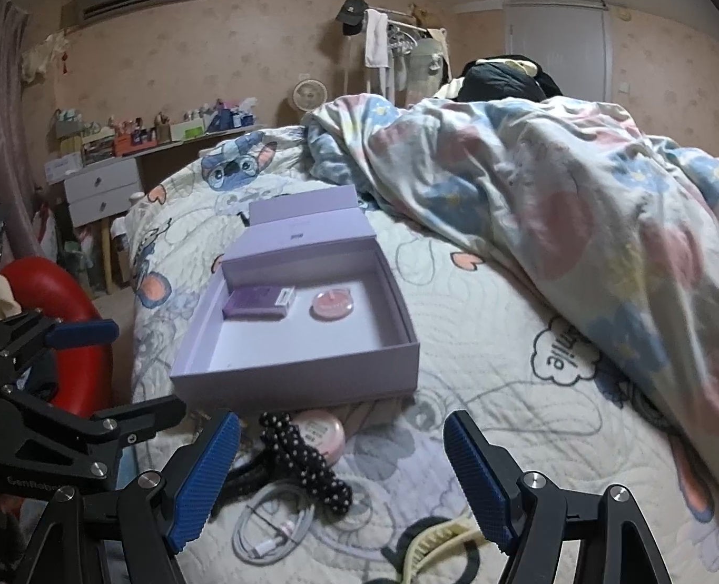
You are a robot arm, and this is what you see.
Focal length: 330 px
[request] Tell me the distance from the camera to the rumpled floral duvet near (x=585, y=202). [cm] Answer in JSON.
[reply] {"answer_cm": 32.4}
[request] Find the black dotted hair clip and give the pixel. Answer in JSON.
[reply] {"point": [307, 463]}
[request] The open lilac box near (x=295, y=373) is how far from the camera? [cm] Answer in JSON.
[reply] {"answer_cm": 25.4}
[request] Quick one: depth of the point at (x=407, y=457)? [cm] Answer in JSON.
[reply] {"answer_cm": 24.3}
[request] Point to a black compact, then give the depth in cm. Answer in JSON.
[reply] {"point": null, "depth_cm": null}
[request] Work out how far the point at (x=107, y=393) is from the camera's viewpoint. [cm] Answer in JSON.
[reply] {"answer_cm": 64.0}
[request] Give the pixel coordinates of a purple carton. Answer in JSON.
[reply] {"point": [257, 302]}
